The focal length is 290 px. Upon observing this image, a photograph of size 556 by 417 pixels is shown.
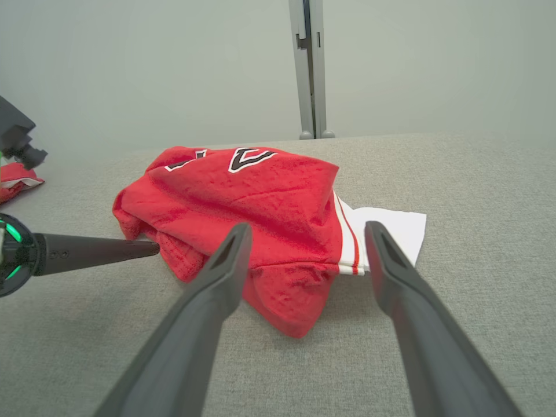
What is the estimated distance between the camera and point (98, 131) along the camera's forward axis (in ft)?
3.23

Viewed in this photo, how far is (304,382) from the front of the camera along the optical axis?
206 mm

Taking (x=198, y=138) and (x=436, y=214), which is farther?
(x=198, y=138)

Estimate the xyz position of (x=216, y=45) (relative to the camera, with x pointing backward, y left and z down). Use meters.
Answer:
(-0.780, 0.168, -0.445)

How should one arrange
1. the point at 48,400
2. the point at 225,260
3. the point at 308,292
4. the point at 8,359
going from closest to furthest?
the point at 225,260
the point at 308,292
the point at 48,400
the point at 8,359

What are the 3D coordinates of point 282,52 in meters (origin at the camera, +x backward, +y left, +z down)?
(-0.772, -0.012, -0.426)

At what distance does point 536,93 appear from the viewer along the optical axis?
71.3cm

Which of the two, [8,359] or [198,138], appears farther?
[198,138]

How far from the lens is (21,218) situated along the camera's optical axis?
42.0 cm

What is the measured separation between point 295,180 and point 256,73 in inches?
27.83

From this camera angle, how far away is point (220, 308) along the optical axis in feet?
0.27

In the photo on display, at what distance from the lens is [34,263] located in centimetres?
17.8

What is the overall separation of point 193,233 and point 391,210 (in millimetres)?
215

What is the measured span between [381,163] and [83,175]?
0.50 meters

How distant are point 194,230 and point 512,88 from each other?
3.020 feet

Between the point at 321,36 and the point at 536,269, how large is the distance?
72.1 cm

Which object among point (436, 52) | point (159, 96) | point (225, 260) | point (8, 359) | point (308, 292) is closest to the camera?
point (225, 260)

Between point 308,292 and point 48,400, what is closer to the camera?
point 308,292

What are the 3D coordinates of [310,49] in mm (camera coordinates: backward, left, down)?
(-760, -88, -430)

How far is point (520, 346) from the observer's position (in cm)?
19.6

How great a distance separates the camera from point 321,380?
20.5cm

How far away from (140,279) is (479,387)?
30.0 centimetres

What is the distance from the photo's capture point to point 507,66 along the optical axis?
2.267ft
